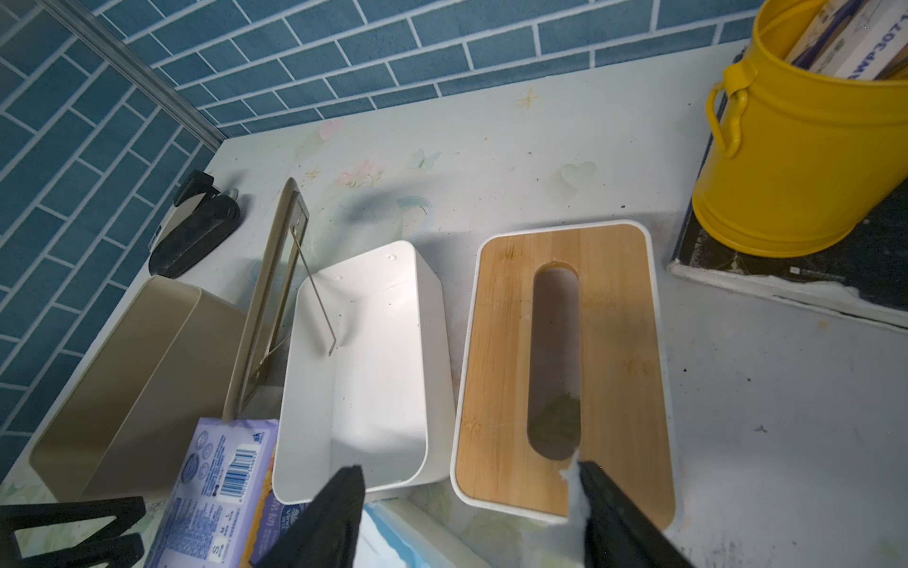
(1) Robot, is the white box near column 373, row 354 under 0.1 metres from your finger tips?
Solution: no
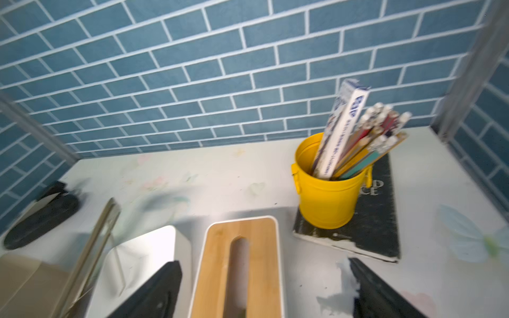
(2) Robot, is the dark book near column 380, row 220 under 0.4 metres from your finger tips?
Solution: yes
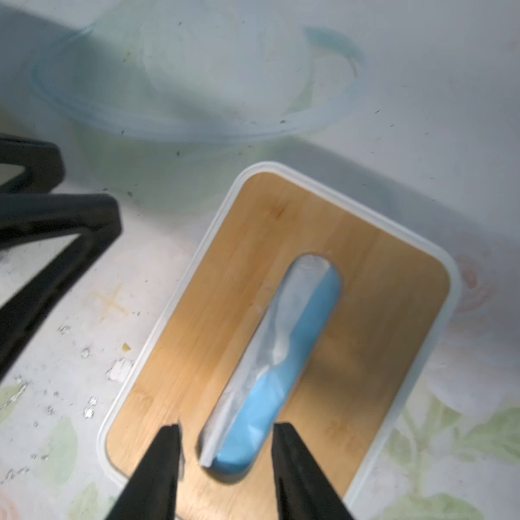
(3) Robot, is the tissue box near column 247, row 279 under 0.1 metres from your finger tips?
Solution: yes
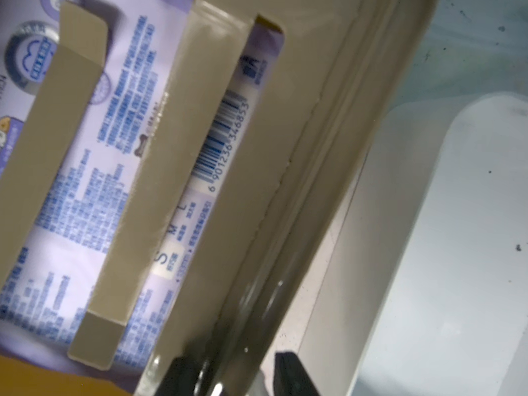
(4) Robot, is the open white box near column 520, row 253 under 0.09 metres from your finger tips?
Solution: no
